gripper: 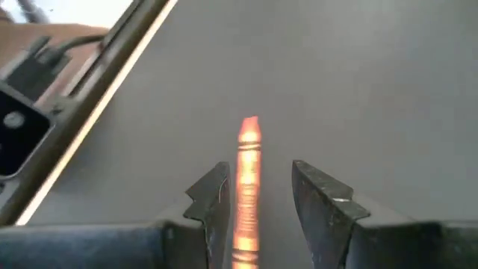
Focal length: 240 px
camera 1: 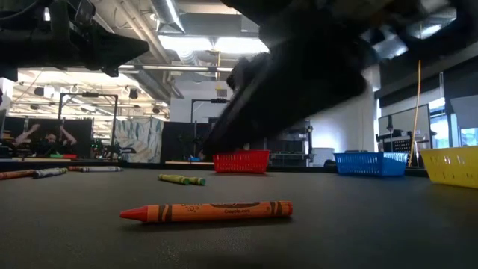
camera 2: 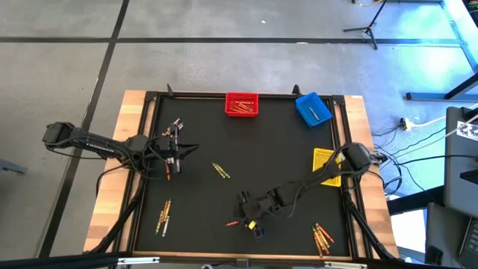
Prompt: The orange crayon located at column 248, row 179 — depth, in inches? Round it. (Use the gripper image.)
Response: about 5 in

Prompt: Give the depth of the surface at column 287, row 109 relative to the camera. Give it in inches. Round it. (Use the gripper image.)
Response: about 6 in

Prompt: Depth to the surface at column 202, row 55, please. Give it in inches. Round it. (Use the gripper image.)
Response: about 7 in

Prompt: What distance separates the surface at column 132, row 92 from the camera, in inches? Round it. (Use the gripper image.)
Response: about 7 in

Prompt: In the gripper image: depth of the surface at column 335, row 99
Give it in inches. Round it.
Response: about 6 in

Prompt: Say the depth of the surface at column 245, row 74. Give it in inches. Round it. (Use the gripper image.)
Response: about 7 in

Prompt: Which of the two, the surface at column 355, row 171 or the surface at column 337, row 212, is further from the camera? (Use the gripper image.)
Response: the surface at column 355, row 171

